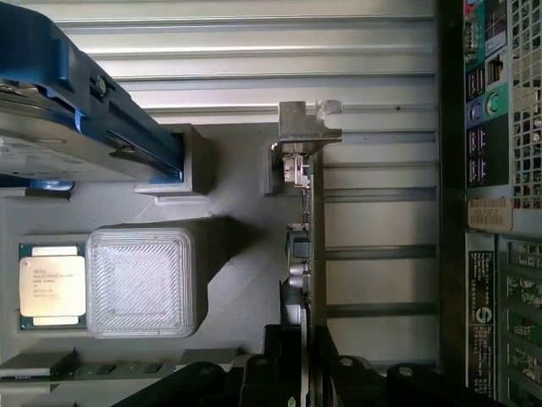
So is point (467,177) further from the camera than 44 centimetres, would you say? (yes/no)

no

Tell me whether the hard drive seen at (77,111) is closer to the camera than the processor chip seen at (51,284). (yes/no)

yes

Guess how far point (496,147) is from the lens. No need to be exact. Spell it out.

eighteen centimetres

